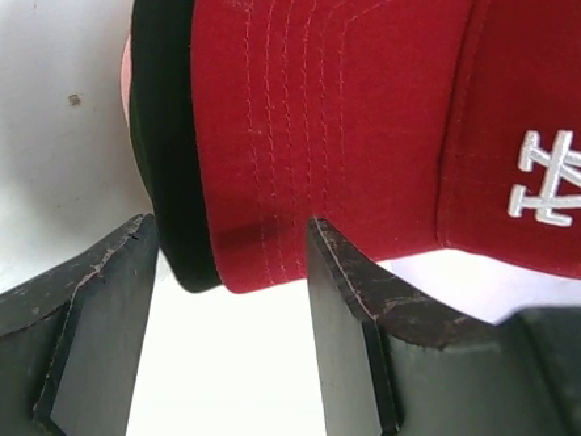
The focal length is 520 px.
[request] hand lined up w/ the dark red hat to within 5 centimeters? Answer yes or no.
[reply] No
